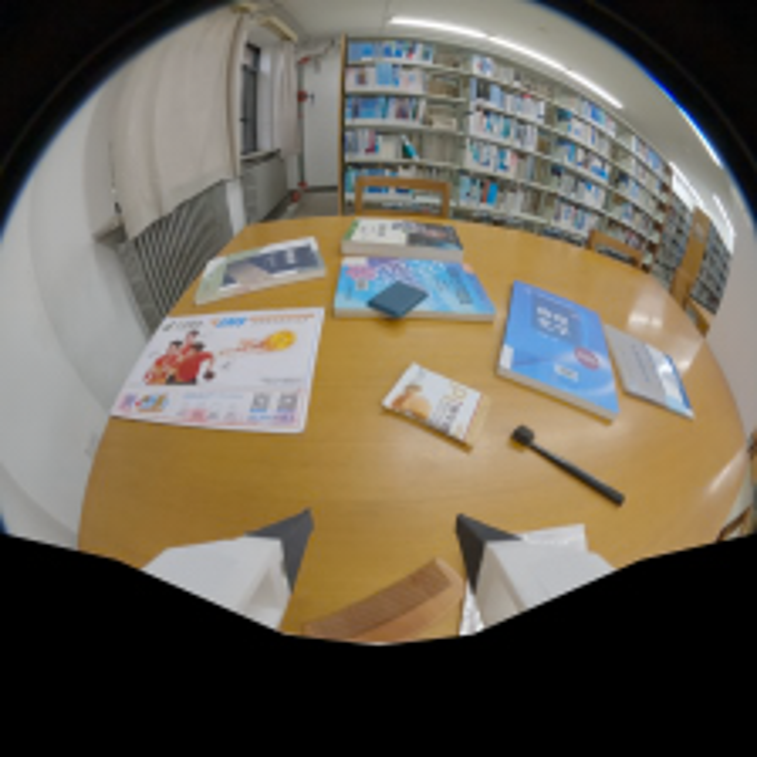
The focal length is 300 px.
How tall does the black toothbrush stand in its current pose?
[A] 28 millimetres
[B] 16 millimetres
B
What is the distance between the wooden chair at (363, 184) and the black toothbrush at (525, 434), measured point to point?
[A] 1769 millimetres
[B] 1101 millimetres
B
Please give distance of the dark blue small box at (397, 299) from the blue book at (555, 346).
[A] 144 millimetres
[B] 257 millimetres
B
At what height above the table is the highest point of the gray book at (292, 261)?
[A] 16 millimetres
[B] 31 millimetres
A
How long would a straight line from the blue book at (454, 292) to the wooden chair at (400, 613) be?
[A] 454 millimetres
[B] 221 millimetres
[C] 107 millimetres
A
